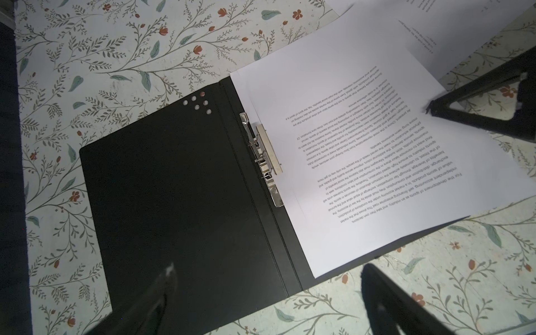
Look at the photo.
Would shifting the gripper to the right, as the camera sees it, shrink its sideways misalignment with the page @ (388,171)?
yes
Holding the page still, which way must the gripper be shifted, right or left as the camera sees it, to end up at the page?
right
